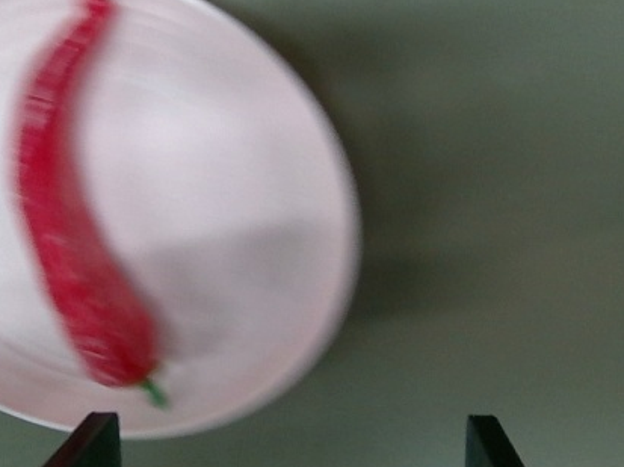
<question>Are the robot's fingers to the left of the pink plate at (254, 170)? (yes/no)</question>
<answer>no</answer>
<question>in this photo, which way does the pink plate at (254, 170) have to slide to end up at the chili at (73, 244): right or left?</question>
<answer>left</answer>
<question>Determine whether a 3 centimetres forward translation of the gripper moves the fingertips beyond the point level with the pink plate at (254, 170). (yes/no)</question>
<answer>no</answer>
<question>If the gripper has to get away from the chili at (73, 244), which way should it move vertically in the image, down or up?</question>
<answer>down</answer>
<question>Moving the pink plate at (254, 170) toward the chili at (73, 244): up or down, as seen in the picture?</question>
<answer>down</answer>
